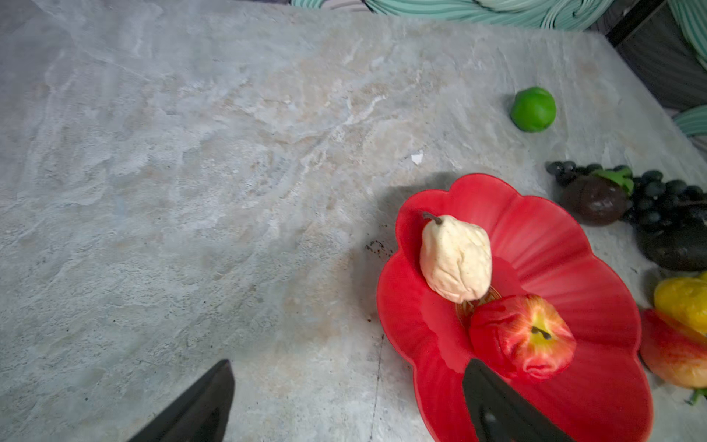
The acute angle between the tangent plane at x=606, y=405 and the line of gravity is 46°.
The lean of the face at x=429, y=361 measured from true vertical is 44°.
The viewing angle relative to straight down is 28°.
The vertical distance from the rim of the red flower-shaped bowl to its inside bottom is 5 cm.
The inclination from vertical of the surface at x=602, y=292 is 41°.
